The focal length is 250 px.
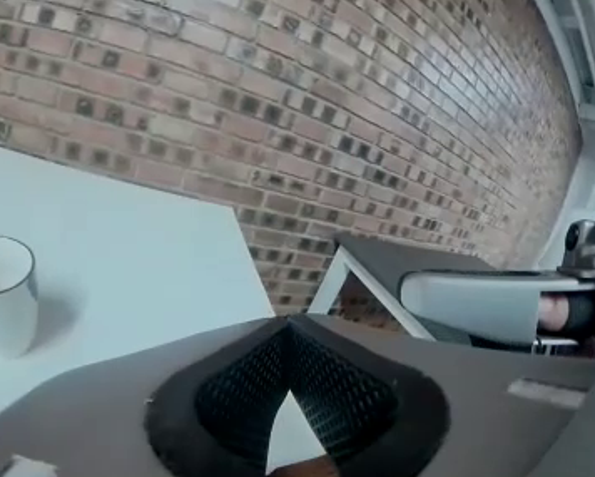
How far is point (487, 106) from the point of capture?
3.051 feet

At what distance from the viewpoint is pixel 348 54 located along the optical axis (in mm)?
595

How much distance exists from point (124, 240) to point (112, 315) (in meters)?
0.169

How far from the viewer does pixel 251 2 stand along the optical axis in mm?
437

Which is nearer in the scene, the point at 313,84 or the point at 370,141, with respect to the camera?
the point at 313,84

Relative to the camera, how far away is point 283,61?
1.787 feet

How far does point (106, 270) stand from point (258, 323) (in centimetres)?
32.0

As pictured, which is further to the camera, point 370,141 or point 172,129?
point 370,141

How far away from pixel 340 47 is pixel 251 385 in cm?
77.2

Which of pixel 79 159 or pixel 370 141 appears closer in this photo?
pixel 79 159

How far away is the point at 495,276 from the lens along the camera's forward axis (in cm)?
11.3

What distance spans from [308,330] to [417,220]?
108.8cm

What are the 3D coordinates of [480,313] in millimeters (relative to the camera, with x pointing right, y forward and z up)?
(91, 115, -41)

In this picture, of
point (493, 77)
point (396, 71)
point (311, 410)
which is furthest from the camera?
point (493, 77)

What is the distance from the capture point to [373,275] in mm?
729

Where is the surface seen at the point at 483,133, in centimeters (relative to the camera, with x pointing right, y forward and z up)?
(90.9, 99.7, 45.6)

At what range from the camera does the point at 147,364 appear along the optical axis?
0.252 ft

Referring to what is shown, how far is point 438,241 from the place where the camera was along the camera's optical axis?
1.216 m

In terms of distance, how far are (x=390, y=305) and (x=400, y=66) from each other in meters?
0.737

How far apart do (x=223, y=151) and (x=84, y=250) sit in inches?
16.24

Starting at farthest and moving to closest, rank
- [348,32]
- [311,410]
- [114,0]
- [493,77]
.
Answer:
[493,77], [348,32], [114,0], [311,410]

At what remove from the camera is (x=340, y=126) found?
0.703 meters

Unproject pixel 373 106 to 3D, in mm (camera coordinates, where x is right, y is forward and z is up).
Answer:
(250, 711, 408)
